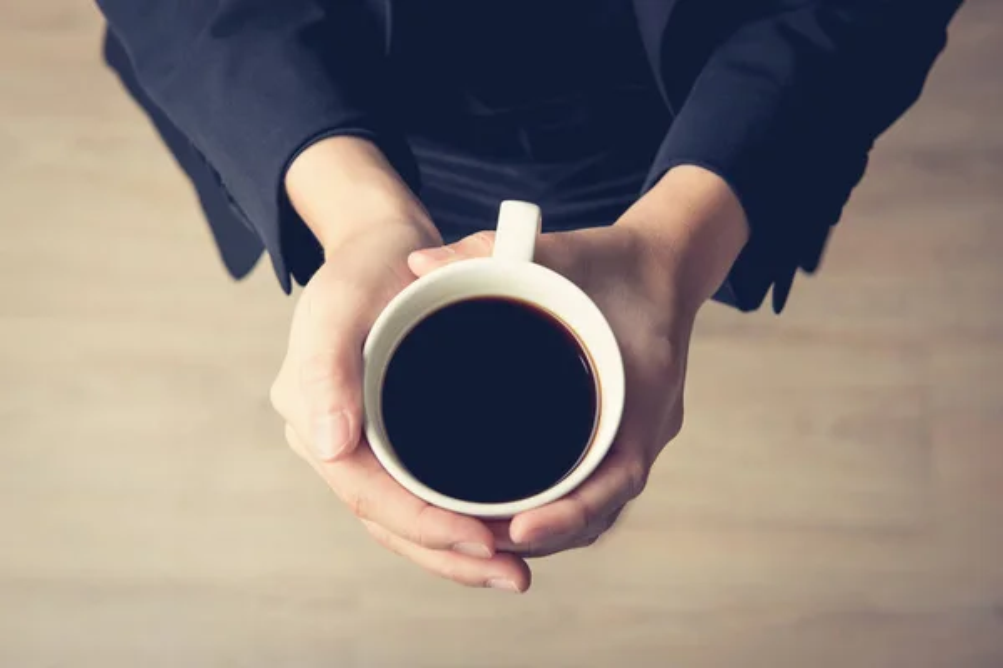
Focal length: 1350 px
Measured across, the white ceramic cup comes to 8 centimeters.
